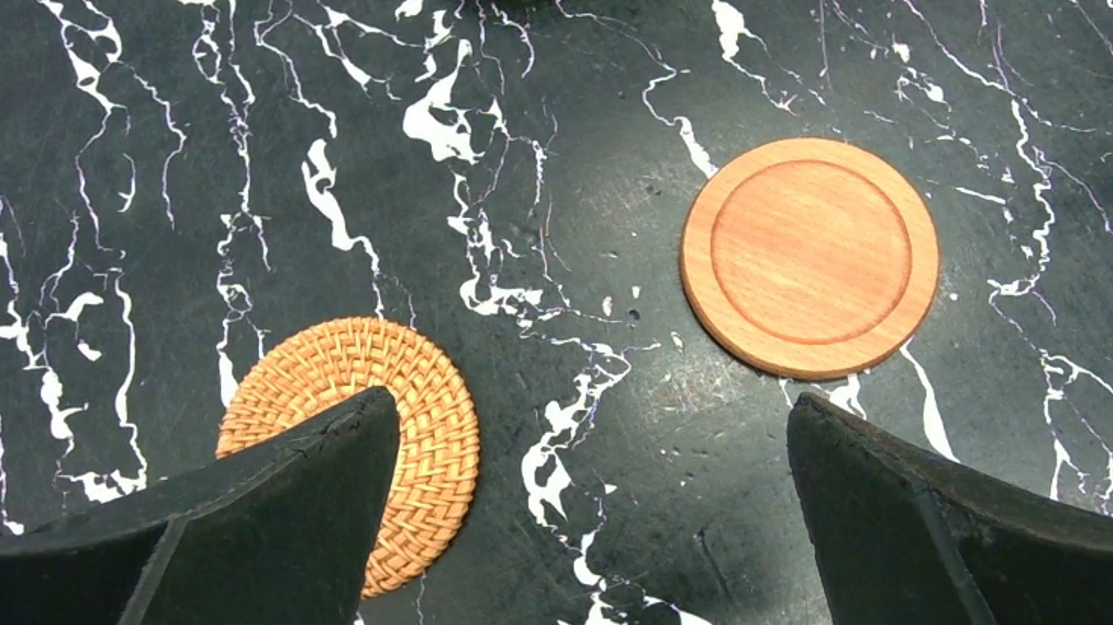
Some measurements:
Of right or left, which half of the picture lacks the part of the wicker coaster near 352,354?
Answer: right
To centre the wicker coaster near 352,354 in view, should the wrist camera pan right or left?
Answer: left
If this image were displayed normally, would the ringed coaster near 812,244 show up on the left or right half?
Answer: right
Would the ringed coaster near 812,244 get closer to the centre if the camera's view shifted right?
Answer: yes
